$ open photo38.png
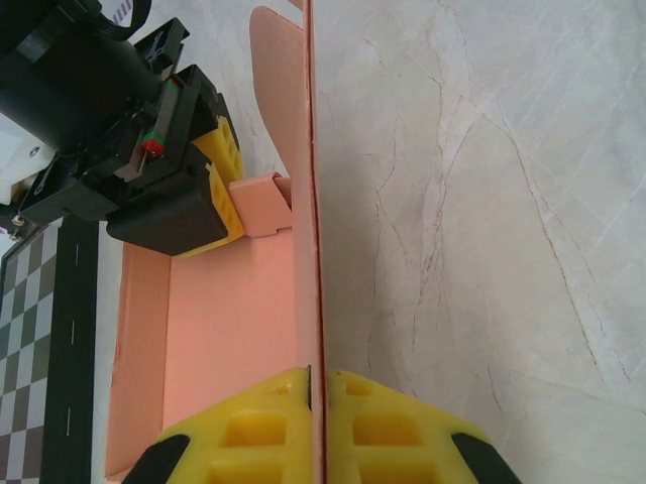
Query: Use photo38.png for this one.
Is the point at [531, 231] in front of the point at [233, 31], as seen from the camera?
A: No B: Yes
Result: B
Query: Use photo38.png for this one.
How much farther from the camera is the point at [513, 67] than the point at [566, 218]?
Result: 2.5 cm
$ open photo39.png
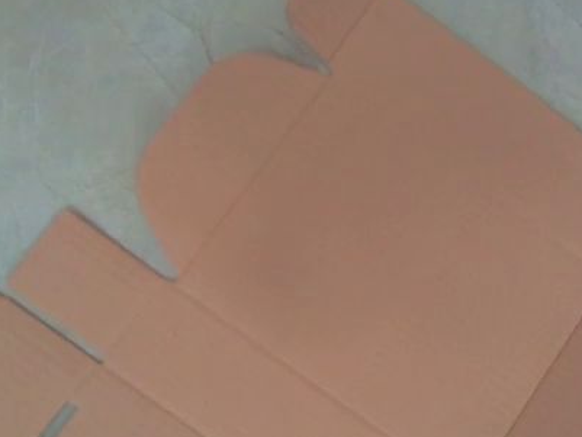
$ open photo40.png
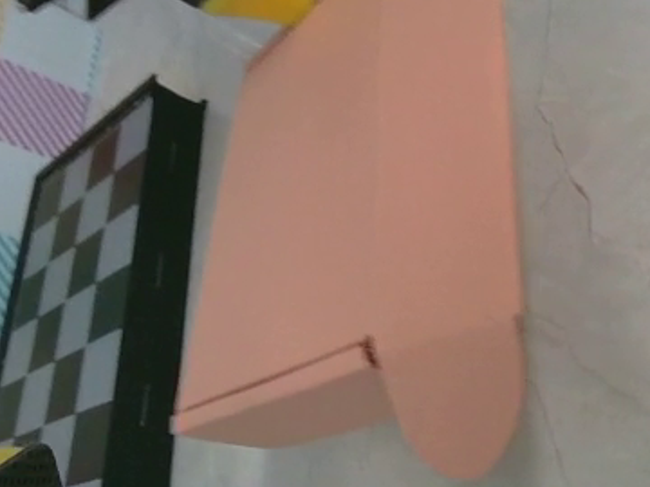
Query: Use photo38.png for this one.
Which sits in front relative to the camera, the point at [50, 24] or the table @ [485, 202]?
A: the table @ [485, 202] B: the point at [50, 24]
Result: B
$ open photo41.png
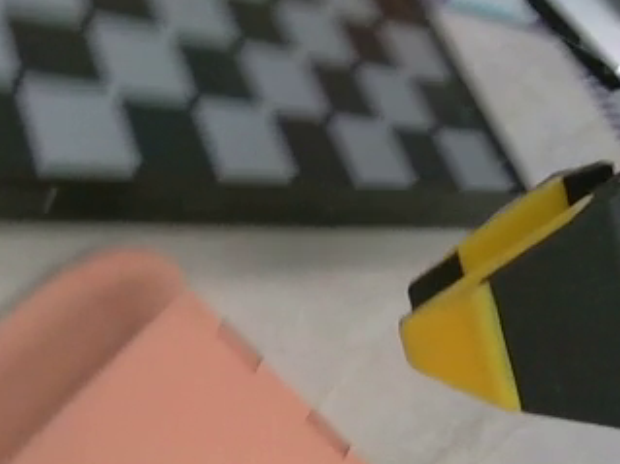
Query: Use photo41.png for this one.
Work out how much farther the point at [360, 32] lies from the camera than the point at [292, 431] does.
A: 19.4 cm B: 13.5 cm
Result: A
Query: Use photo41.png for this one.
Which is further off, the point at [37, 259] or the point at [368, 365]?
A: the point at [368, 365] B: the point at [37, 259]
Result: A
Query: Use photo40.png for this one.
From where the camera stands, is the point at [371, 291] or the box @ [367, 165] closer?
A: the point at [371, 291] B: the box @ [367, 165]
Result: A
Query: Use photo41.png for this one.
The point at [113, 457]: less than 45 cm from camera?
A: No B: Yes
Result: B
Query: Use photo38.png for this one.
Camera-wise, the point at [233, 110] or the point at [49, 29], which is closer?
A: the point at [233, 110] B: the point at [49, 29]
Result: B
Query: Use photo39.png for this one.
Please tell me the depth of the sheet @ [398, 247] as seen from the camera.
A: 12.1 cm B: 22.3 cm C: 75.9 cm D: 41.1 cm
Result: B
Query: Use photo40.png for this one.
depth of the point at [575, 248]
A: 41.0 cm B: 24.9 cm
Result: B
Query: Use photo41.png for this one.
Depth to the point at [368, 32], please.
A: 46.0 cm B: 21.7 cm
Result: A
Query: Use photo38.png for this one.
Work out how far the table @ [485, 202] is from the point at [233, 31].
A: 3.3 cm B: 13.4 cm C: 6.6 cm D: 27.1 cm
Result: D
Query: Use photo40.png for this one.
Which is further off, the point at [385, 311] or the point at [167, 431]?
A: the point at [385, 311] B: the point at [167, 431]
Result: B
